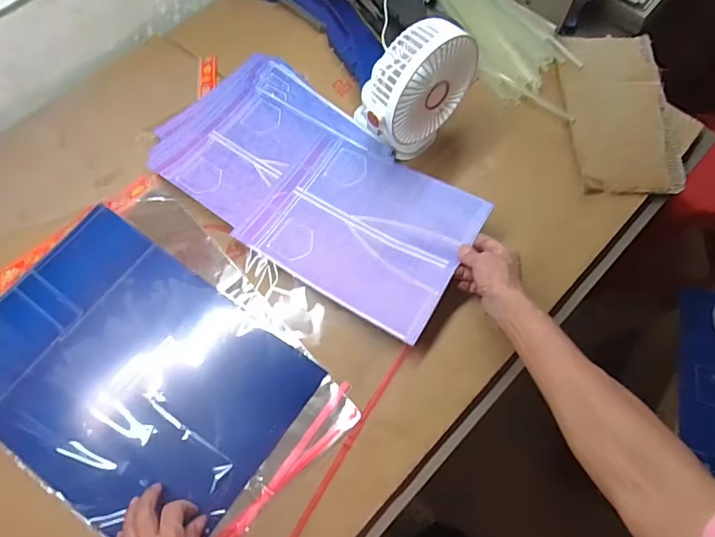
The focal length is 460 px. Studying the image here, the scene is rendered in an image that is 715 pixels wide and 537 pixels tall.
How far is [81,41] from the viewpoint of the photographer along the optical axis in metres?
0.752

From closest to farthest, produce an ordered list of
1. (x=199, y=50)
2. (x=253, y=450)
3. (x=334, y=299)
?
(x=253, y=450)
(x=334, y=299)
(x=199, y=50)

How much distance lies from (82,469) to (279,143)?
1.589ft

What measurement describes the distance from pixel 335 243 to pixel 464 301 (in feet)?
0.604

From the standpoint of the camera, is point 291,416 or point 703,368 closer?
point 291,416

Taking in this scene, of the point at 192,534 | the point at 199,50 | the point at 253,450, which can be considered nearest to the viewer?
the point at 192,534

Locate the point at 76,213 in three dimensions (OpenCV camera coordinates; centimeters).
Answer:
(-40.6, -8.0, 66.2)

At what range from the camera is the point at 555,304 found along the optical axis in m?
0.590

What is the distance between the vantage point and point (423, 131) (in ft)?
2.045

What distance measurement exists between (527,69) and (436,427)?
565 millimetres

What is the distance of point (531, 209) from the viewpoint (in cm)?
62.5

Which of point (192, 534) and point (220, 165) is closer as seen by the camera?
point (192, 534)

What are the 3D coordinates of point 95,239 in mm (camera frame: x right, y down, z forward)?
(-344, -38, 602)

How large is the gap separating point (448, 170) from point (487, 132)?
0.086 meters

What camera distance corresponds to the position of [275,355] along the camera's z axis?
1.845 feet

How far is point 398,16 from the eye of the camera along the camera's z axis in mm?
713

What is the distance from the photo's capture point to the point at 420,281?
568 millimetres

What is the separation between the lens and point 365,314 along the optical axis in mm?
576

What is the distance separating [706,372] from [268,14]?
1024 mm

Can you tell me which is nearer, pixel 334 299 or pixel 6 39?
pixel 334 299

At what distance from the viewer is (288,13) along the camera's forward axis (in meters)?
0.814

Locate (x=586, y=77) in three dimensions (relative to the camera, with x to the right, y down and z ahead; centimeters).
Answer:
(35.8, -29.8, 71.6)

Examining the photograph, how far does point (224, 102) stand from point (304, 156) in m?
0.162
